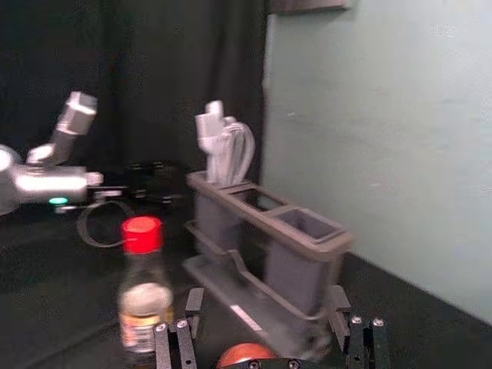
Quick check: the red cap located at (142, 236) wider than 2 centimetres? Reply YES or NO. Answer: YES.
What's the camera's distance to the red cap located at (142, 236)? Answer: Looks like 10.1 inches.
